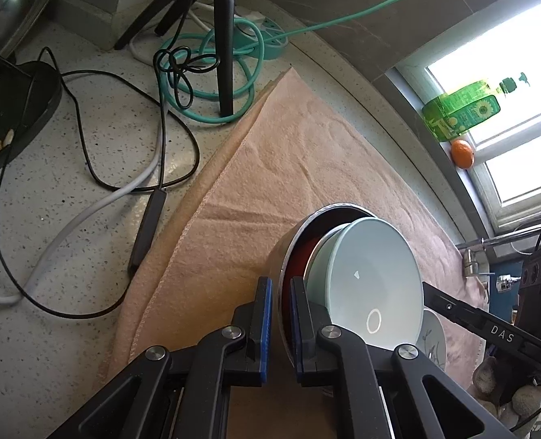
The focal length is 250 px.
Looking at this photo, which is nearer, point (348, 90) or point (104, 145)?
point (104, 145)

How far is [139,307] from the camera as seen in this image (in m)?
0.146

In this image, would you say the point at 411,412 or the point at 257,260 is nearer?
the point at 411,412

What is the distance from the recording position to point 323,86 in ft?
1.320

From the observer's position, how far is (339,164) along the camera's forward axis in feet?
0.979

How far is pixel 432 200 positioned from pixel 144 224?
625mm

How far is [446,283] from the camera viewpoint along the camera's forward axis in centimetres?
39.8

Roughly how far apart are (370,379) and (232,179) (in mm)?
185

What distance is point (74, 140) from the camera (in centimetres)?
17.3

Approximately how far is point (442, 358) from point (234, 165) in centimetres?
37.9

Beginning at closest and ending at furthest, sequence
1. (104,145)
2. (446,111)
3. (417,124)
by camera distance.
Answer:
(104,145) < (446,111) < (417,124)

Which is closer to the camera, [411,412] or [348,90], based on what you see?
[411,412]

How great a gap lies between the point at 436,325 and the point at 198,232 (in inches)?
12.32

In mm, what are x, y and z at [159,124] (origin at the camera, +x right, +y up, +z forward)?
(-115, 98, 225)

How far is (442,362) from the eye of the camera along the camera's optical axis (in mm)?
256

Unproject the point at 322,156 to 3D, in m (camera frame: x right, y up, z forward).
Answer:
(0.061, 0.075, 0.284)

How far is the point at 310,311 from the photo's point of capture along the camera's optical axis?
0.307 feet

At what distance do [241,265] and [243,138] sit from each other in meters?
0.116

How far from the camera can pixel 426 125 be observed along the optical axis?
0.442 meters

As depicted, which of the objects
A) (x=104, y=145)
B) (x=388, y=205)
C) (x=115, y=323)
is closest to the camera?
(x=115, y=323)

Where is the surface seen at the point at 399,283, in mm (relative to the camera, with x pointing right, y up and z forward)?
(103, -51, 175)

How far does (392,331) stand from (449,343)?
1.280ft

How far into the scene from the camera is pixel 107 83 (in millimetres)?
201
